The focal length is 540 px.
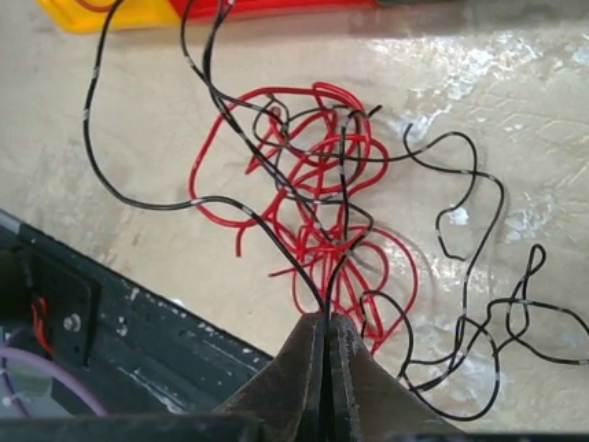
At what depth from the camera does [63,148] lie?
0.444 meters

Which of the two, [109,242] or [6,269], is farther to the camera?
[6,269]

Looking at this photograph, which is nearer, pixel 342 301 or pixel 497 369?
pixel 497 369

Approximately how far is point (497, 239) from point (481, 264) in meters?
0.013

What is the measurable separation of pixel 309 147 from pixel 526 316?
13.8 centimetres

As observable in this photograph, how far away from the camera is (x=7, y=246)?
480 mm

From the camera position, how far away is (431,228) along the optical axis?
9.68 inches

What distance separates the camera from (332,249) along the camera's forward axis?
275 millimetres

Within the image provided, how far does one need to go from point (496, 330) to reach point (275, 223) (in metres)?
0.131

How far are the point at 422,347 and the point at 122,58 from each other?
0.287 metres

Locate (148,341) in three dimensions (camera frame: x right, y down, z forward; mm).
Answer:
(-100, 84, 377)

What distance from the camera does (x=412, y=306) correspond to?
0.827 feet

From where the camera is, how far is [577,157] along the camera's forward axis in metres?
0.206

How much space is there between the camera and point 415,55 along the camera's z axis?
0.251 metres

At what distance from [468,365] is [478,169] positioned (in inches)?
3.45

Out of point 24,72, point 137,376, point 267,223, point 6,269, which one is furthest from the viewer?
point 24,72

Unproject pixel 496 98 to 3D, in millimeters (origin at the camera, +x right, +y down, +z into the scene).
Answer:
(86, -52, 227)

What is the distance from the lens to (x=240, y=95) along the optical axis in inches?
12.64

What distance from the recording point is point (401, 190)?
256 mm

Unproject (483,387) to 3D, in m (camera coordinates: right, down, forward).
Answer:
(0.084, 0.074, 0.230)

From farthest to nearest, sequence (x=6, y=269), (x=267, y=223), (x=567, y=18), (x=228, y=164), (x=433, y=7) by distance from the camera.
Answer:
(x=6, y=269)
(x=228, y=164)
(x=267, y=223)
(x=433, y=7)
(x=567, y=18)

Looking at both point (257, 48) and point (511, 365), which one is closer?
point (511, 365)

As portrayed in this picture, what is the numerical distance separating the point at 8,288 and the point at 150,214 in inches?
5.99
